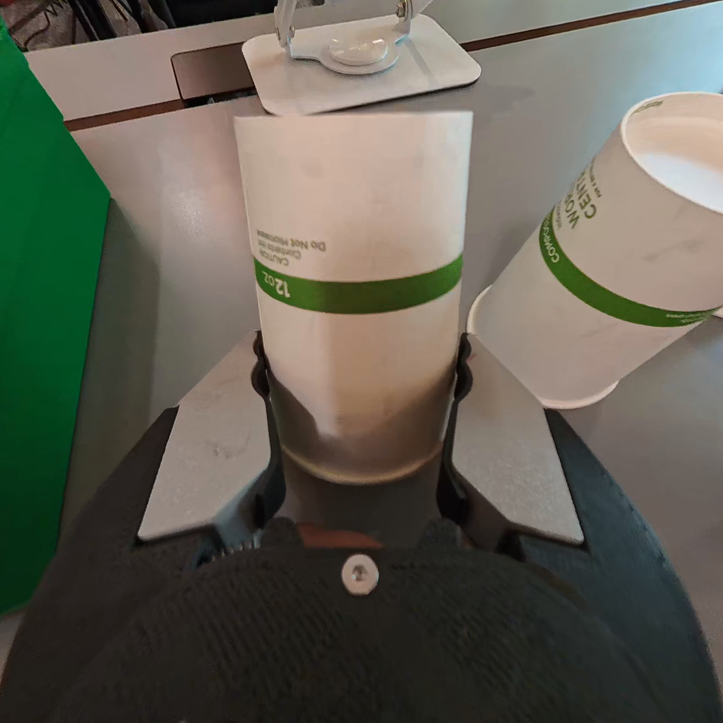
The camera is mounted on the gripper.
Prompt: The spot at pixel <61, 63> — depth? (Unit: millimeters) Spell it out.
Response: three hundred thirty-three millimetres

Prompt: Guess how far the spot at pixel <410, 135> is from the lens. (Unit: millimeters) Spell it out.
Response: sixty-four millimetres

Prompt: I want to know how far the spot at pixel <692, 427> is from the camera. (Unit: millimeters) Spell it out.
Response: one hundred sixty-three millimetres

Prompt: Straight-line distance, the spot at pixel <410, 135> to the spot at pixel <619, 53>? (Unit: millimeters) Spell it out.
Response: four hundred eighty millimetres

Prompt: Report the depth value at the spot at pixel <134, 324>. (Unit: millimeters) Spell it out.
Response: one hundred ninety-four millimetres

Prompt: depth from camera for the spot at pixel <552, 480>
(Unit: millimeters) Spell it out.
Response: sixty-nine millimetres

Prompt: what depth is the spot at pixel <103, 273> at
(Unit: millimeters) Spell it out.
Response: two hundred eleven millimetres

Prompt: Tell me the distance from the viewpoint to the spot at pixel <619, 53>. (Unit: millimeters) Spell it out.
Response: three hundred thirty-three millimetres

